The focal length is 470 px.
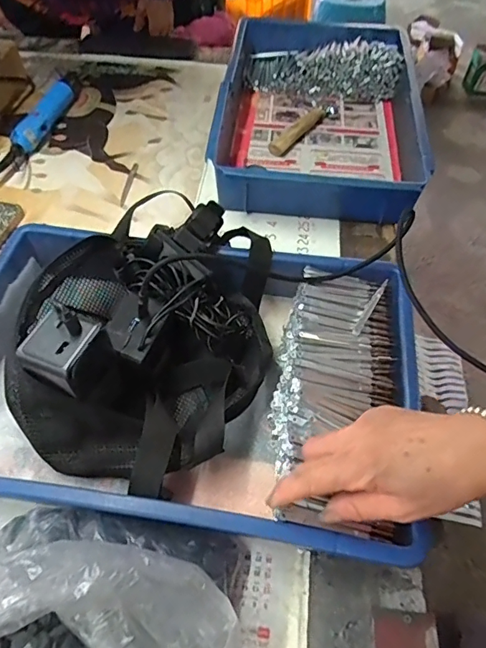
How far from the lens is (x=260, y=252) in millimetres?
493

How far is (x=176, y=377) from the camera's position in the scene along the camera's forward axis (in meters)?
0.48

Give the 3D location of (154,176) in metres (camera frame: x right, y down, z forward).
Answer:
(-0.129, -0.214, 0.677)

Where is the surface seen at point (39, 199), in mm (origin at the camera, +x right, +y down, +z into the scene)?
(-277, -169, 636)

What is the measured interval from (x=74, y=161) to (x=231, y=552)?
1.907 ft

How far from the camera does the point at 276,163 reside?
0.68 metres

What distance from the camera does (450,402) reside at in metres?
1.08

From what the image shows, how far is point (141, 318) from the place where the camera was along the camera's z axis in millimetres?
437

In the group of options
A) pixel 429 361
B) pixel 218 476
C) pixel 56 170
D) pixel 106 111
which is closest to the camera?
pixel 218 476

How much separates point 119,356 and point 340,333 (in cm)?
20.2

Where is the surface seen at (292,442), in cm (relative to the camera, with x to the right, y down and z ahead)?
(4.0, 9.5, 37.5)

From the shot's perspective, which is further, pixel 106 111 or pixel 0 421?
pixel 106 111

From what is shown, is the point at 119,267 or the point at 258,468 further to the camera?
the point at 119,267

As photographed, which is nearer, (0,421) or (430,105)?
(0,421)

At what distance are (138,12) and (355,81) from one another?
0.46 m

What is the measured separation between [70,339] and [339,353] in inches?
9.03

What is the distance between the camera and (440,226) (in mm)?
1482

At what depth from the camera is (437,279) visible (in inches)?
52.81

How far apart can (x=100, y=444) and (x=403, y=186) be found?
1.462 ft

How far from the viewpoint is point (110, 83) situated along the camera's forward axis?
0.81m

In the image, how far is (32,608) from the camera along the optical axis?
0.28m

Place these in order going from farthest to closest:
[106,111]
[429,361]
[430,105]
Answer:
[430,105]
[429,361]
[106,111]

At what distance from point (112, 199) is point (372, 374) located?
0.43 meters
